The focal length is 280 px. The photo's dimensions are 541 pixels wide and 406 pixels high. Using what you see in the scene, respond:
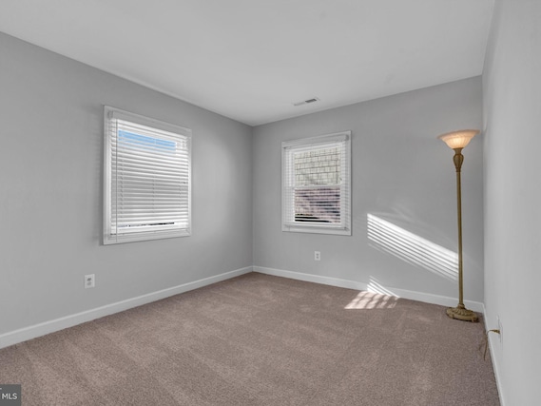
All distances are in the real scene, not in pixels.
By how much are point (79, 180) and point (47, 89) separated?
32.1 inches

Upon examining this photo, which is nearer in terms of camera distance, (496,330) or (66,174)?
(496,330)

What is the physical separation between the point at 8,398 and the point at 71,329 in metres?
0.96

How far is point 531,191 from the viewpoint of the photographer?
1065 millimetres

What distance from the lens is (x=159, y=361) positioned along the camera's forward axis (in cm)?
200

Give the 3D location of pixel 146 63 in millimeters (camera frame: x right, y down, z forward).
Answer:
(-1199, -1351, 2704)

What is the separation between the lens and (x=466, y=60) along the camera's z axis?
9.10ft

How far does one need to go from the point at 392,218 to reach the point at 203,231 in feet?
8.08

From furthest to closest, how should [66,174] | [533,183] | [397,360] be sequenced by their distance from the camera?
[66,174] > [397,360] > [533,183]

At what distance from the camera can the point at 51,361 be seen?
197cm

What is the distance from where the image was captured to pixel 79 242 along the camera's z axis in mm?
2626

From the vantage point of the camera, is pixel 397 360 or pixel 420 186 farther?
pixel 420 186

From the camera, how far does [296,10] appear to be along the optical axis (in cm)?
203

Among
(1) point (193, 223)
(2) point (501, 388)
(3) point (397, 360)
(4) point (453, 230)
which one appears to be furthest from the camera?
(1) point (193, 223)

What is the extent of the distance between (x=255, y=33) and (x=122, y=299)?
2.87 meters

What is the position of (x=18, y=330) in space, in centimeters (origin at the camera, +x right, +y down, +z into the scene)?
(-205, 104, 224)

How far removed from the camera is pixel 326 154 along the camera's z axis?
4.12 m

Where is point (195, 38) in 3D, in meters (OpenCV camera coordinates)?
(-0.62, -1.36, 2.32)

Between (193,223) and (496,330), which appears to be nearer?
(496,330)

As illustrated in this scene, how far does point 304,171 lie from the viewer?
4.33 metres

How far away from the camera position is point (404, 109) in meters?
3.48

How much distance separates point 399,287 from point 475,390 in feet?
5.74

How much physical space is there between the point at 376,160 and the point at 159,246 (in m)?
2.89
